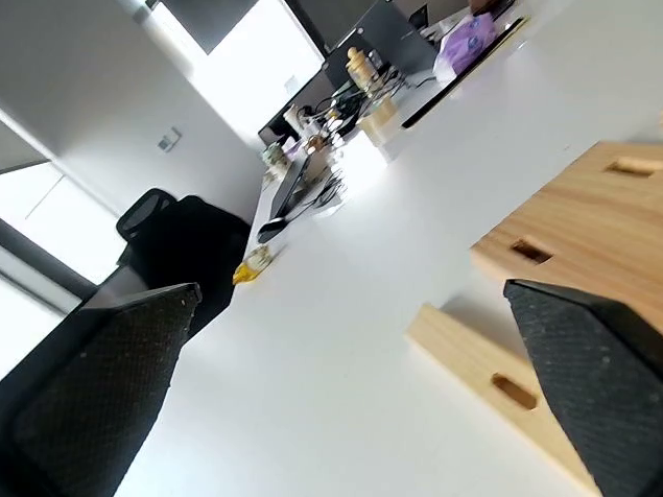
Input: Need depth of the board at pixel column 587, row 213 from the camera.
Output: Close to 22.2 cm.
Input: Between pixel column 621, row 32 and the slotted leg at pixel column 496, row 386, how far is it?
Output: The distance is about 49.9 cm.
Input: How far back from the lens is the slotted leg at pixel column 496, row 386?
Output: It's about 18.8 cm away.
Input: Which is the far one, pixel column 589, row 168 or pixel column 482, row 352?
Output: Pixel column 589, row 168 is farther.
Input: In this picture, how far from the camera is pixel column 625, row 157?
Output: The depth is 23.3 cm.
